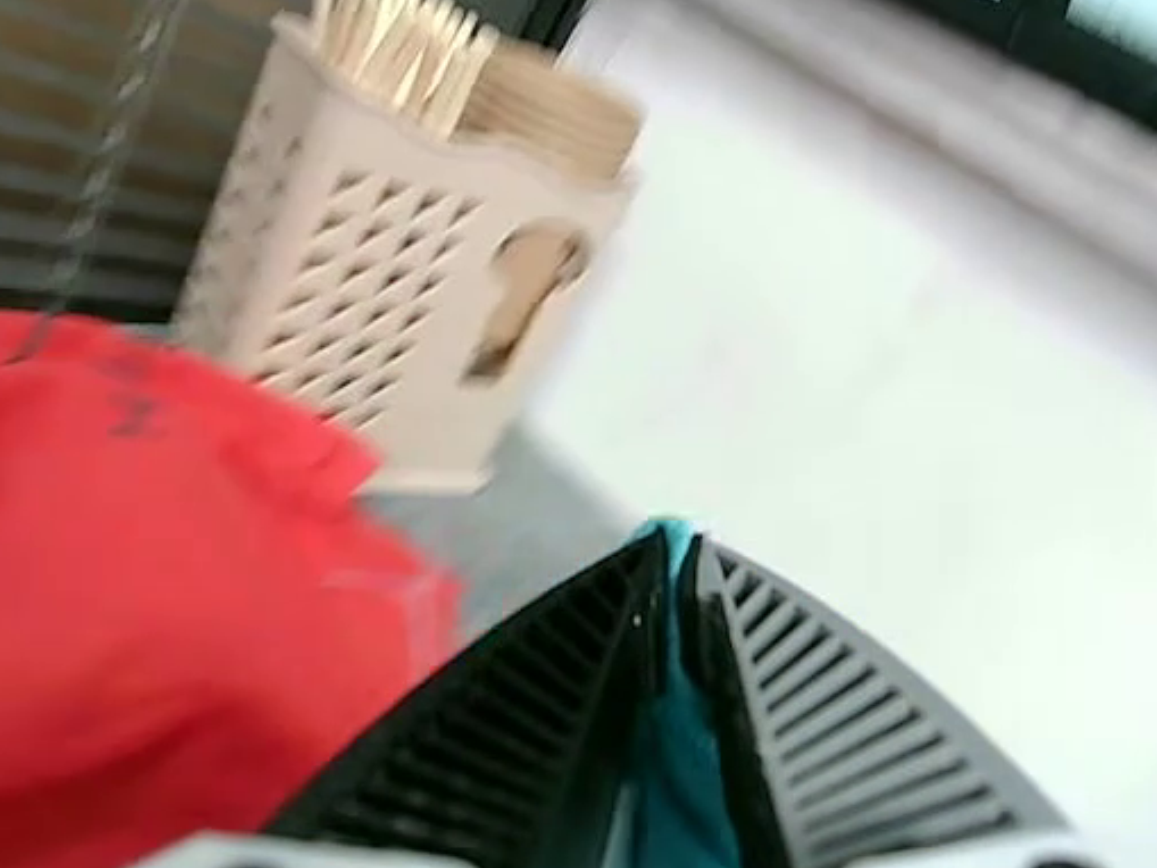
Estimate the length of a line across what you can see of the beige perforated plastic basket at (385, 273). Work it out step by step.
Real size ≈ 15.0 cm
Edges: (218, 198), (562, 315)
Apparent size = √((562 − 218)² + (315 − 198)²) = 363 px
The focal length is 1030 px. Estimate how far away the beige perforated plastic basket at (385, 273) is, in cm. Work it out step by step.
Depth = focal length × real size / apparent size = 1030 × 15.0 / 363 = 42.6 cm
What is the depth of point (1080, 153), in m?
0.455
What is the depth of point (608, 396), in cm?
59.6
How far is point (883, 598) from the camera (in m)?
0.510
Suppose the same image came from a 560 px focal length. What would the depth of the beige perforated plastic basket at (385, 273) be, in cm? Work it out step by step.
Depth = focal length × real size / apparent size = 560 × 15.0 / 363 = 23.1 cm
